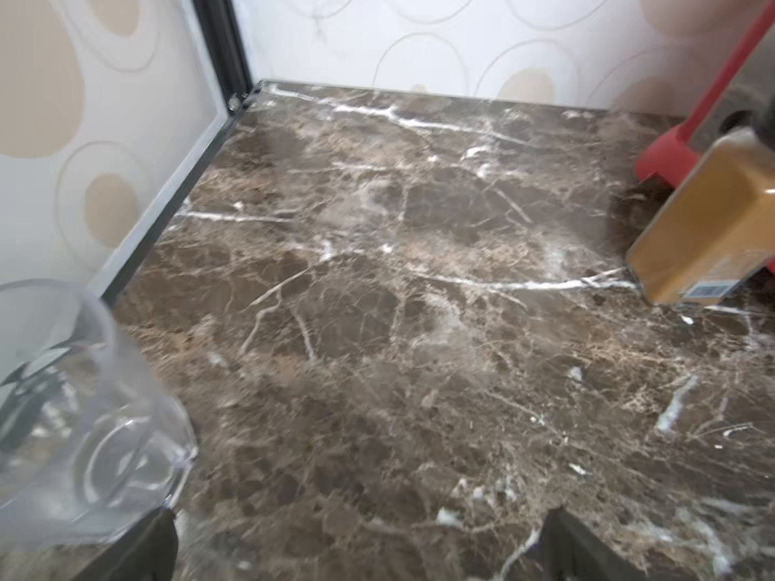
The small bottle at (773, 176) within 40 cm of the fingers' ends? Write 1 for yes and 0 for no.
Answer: 1
